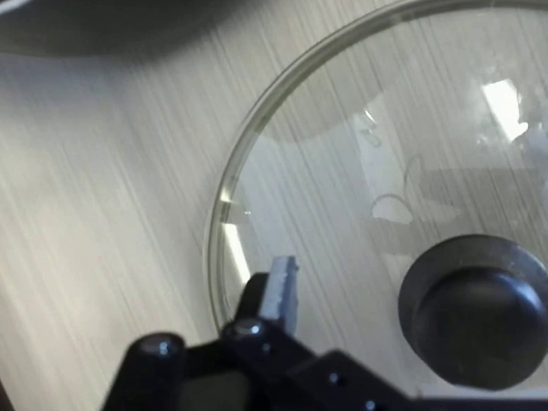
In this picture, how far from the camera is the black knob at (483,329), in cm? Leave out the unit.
16.1

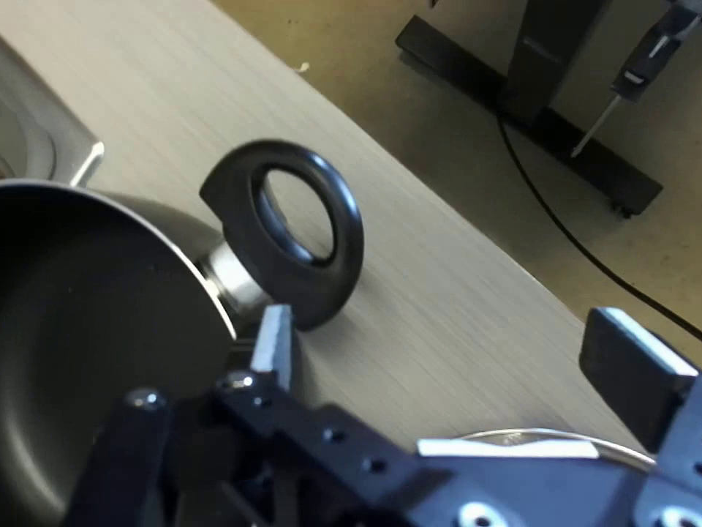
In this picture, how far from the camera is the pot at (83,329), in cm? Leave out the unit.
34.6

